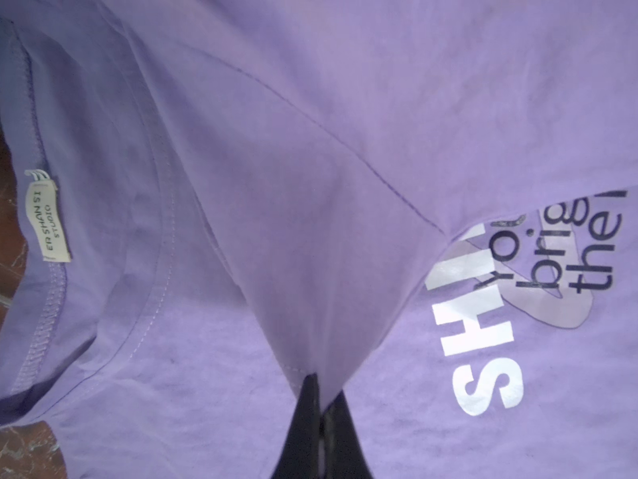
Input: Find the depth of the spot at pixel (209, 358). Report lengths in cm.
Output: About 14.5 cm
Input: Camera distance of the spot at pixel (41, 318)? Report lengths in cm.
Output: About 15.1 cm
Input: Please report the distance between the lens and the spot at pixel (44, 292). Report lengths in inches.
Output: About 5.9 in
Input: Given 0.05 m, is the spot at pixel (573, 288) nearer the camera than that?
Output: Nope
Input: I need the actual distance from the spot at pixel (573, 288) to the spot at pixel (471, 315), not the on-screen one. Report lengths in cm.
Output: About 4.5 cm
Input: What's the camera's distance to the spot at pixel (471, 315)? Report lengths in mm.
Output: About 126 mm
